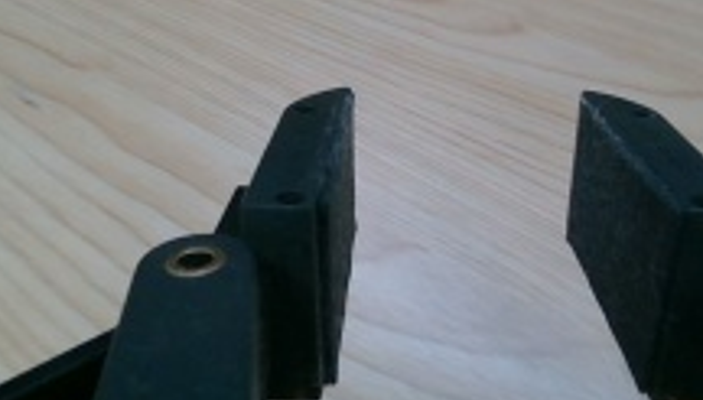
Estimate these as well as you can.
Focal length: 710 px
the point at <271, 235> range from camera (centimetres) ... 7.5
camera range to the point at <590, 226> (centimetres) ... 9.7
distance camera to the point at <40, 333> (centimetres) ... 18.9
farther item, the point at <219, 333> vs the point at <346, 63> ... point at <346, 63>
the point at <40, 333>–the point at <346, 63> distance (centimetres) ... 12.1
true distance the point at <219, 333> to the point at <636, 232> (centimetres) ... 4.9
